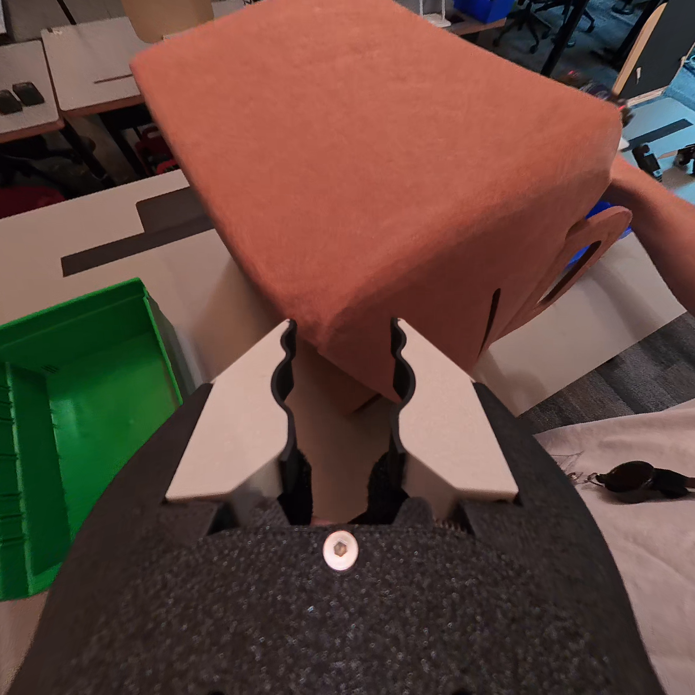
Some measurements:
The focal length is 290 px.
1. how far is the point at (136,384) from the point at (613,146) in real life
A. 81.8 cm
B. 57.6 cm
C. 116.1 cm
B.
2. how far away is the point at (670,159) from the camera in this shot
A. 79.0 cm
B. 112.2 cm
B.
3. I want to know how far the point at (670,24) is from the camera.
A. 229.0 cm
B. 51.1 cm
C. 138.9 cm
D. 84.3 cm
D.
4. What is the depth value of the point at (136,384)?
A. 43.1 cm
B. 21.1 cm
A.
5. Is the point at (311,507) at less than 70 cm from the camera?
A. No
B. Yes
B.
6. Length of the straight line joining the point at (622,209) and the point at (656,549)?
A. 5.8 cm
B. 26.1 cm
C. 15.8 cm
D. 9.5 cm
B.
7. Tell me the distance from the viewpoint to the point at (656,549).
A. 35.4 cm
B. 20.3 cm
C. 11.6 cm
B.
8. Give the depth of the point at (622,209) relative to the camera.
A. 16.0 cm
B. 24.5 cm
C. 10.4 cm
B.
